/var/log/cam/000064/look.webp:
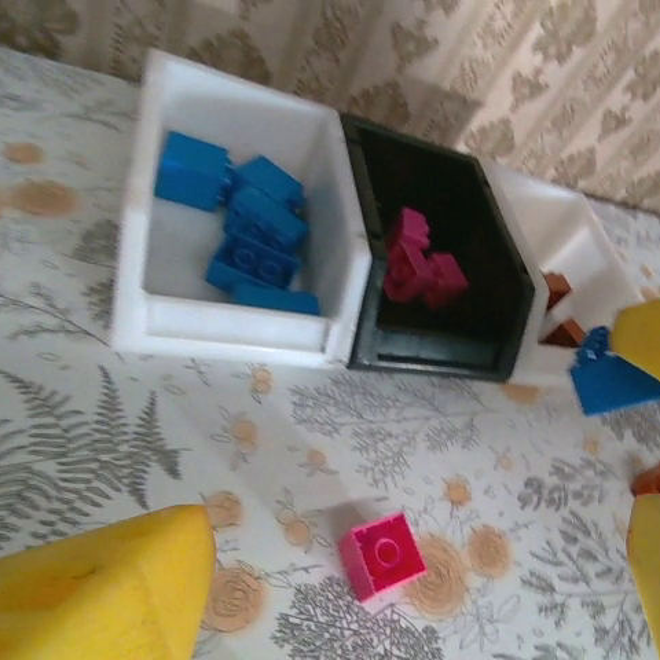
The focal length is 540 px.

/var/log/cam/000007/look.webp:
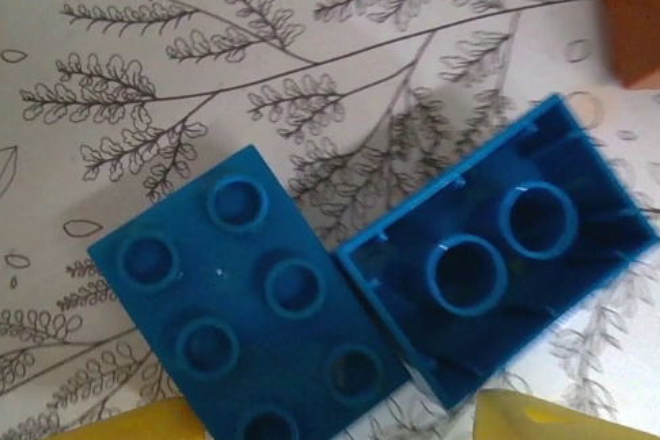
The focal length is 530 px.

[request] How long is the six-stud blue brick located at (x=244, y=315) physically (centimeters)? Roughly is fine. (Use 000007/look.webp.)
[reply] Around 5 centimetres long.
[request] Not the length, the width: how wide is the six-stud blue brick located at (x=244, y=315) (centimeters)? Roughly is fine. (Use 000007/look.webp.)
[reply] I'd say 3 centimetres.
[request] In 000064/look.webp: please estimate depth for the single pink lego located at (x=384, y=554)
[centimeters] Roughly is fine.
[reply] 26 centimetres.
